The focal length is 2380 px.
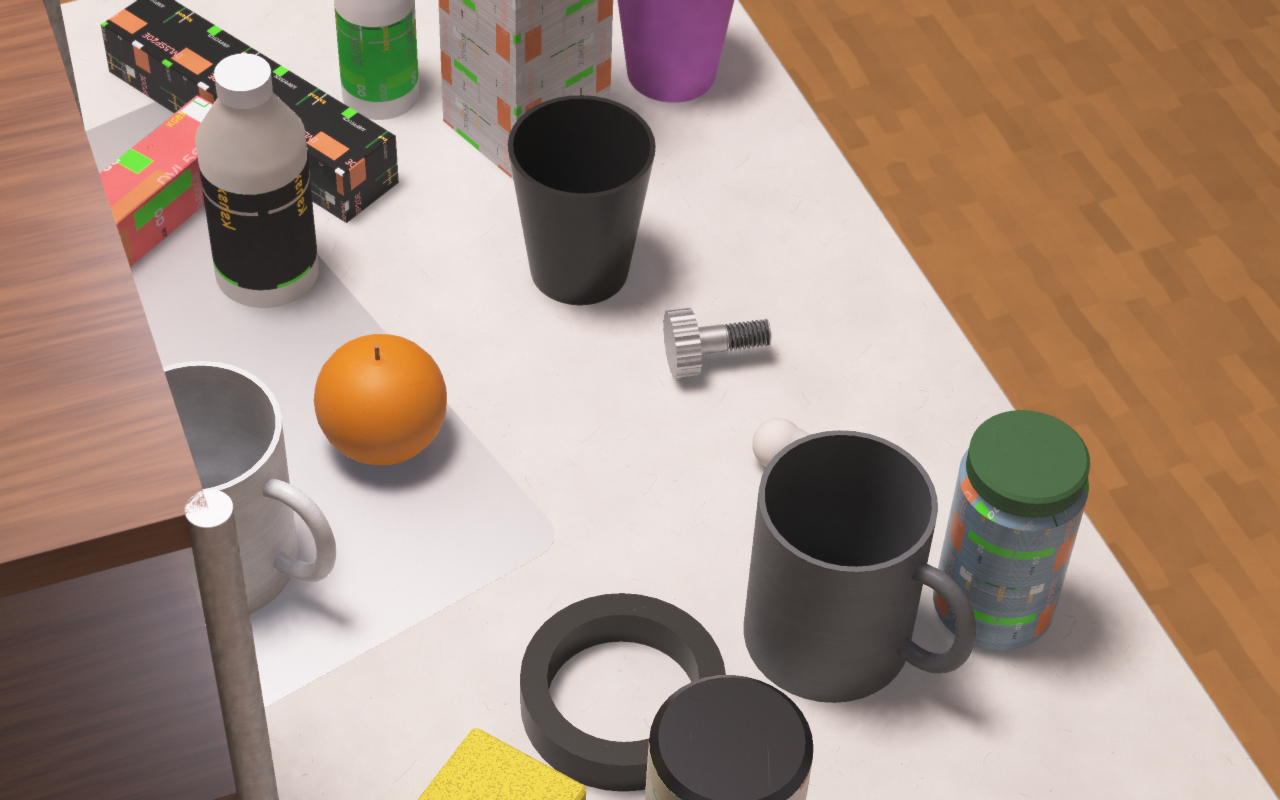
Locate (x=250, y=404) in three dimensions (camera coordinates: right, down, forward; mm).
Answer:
(-199, 2, 1217)

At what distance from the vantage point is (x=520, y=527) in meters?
1.279

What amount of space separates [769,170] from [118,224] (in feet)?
1.290

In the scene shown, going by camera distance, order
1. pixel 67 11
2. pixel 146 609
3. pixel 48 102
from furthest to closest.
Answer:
pixel 67 11 > pixel 146 609 > pixel 48 102

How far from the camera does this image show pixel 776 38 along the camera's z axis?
9.095ft

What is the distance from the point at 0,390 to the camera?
0.713 metres

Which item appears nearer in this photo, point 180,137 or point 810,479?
point 810,479

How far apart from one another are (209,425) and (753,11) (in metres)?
1.669

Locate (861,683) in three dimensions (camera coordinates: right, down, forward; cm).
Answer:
(11.2, 14.3, 120.3)

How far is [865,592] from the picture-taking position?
114.1 centimetres

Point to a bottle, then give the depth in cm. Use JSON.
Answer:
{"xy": [256, 188], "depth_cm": 130.4}

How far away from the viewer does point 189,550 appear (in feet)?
3.886

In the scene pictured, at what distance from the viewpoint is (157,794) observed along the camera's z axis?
2.620 feet

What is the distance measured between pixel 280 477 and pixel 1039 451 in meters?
0.376

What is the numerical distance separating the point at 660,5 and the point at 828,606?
44.4 cm

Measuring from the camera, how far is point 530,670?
1.190 metres

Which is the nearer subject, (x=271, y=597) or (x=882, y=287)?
(x=271, y=597)

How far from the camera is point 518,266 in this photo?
4.608 feet
